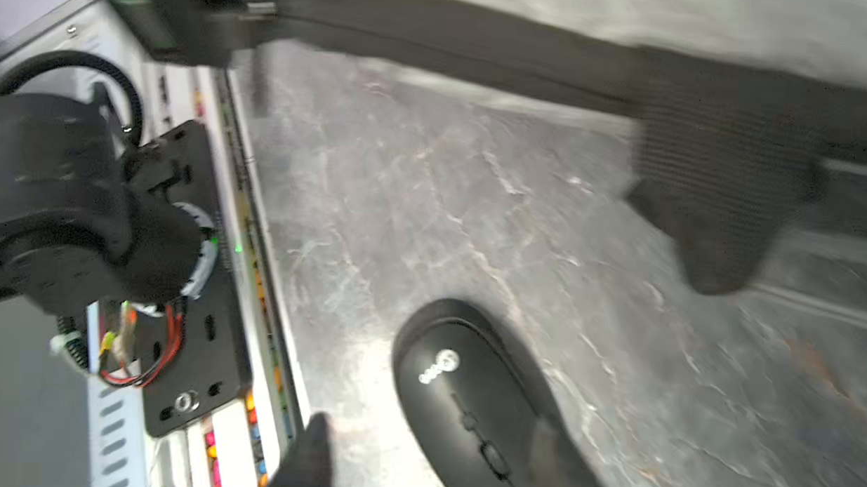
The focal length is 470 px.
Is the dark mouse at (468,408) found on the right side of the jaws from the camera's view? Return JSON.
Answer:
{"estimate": true}
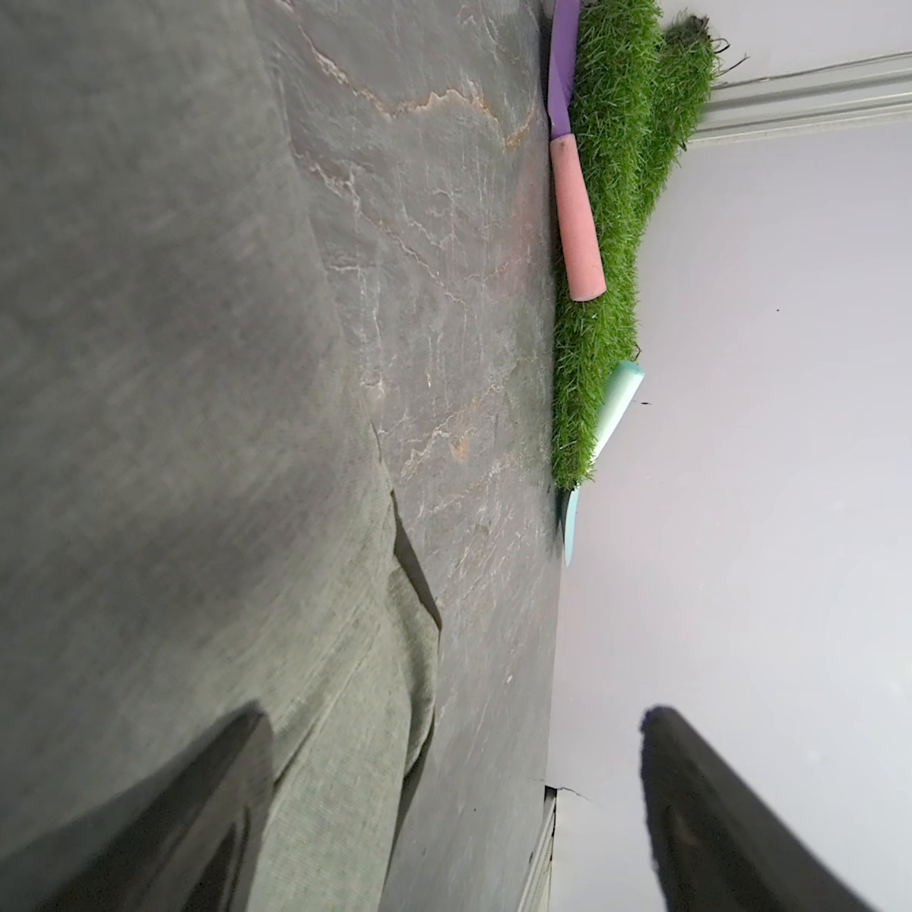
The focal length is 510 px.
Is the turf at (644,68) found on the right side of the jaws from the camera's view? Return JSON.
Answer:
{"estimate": true}
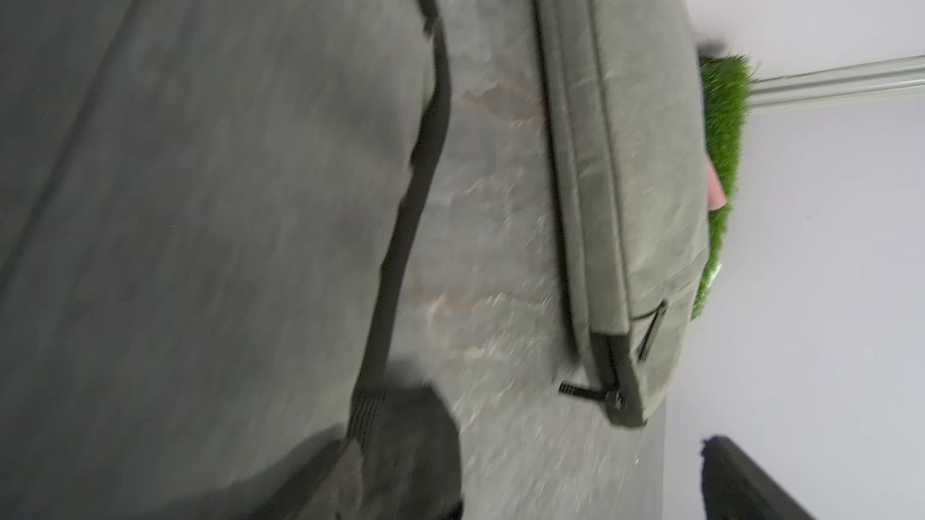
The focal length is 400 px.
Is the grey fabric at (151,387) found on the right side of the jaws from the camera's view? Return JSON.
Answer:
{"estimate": false}
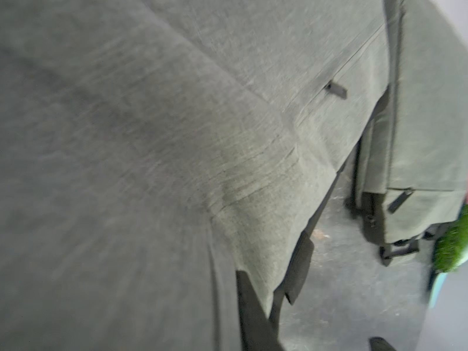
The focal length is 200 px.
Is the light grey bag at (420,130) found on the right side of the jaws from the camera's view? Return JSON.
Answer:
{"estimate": true}
